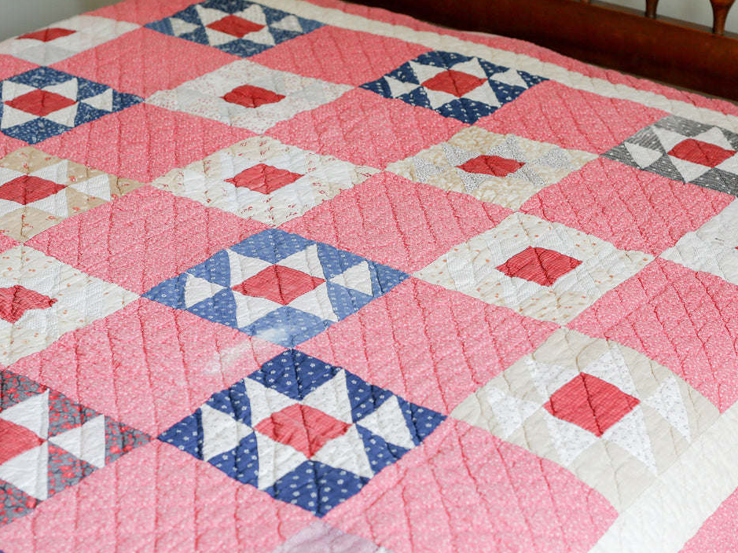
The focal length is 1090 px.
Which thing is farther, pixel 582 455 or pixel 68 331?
pixel 68 331

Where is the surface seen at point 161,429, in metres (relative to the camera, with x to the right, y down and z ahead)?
(-0.20, 0.15, 1.07)

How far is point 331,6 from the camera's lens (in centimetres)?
211

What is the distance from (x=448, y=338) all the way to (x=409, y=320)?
6 cm

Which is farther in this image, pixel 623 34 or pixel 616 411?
pixel 623 34

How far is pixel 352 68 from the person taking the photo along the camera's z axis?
1872 millimetres

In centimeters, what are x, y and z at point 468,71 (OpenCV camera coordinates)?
(17, -34, 184)

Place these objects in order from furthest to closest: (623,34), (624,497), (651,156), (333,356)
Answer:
(623,34) > (651,156) > (333,356) > (624,497)

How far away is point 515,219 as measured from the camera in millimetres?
1436

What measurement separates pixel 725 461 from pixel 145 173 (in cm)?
90

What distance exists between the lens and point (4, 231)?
4.69 feet

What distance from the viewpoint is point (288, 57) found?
75.9 inches

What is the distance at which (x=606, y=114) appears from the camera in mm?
1701

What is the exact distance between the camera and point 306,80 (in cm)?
184

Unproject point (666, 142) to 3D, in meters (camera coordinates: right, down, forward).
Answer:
(0.44, -0.20, 1.62)

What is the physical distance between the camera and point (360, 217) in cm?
144

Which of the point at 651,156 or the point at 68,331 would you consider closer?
the point at 68,331

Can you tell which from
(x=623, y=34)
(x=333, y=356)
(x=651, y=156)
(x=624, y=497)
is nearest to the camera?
(x=624, y=497)

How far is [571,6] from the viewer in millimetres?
1967

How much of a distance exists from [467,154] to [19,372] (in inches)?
29.0

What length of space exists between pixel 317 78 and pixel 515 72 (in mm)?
333

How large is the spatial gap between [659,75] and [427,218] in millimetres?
705

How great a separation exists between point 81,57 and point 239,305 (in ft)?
2.87
